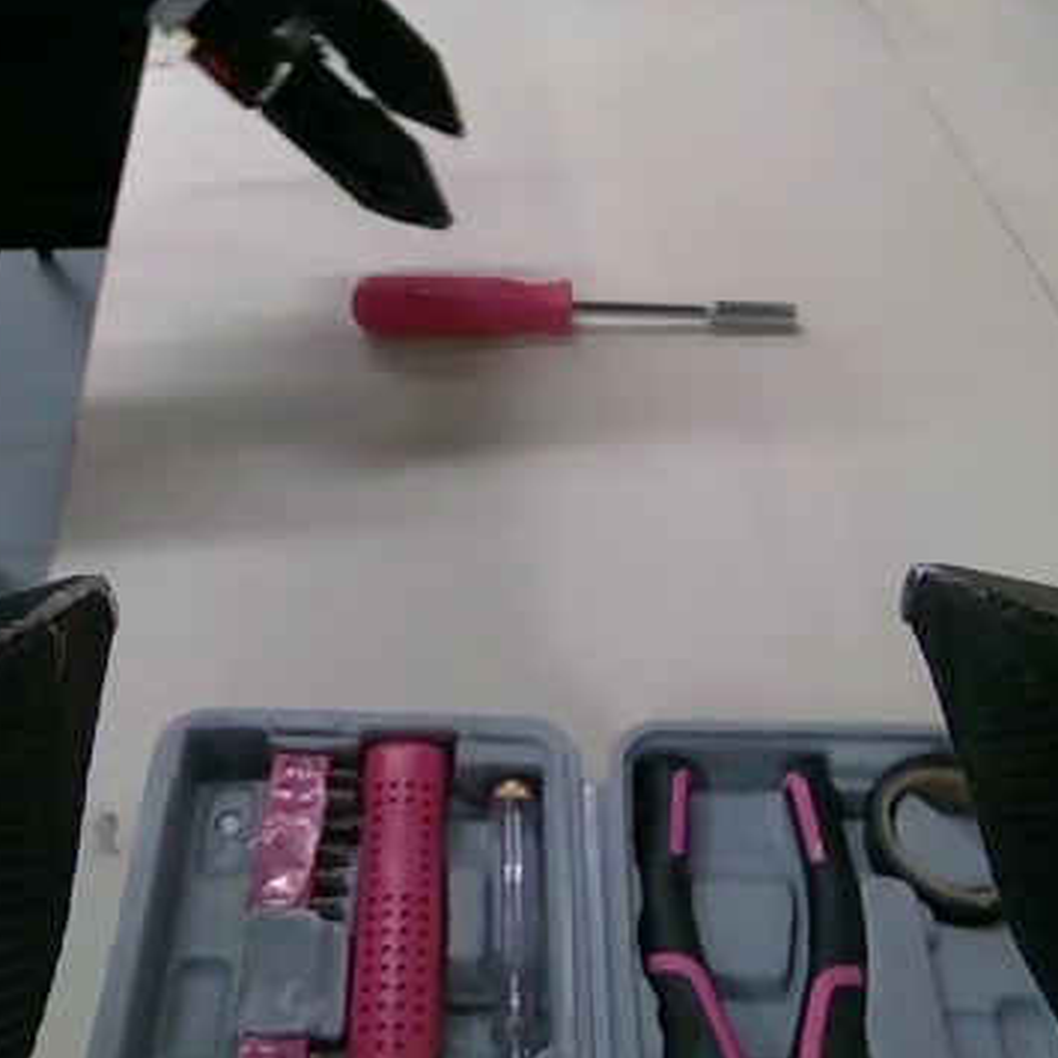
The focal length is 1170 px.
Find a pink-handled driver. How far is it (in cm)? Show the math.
Position in the image: (397, 949)
Edges: (354, 983), (443, 986)
Size in pixels = sqrt((443 - 354)**2 + (986 - 983)**2) = 89 px
Actual size ~ 2.2 cm
Distance from the camera = focal length * actual size / size in pixels = 1170 * 2.2 / 89 = 28.9 cm
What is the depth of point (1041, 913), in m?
0.083
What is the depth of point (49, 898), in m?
0.081
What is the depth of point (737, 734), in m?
0.325
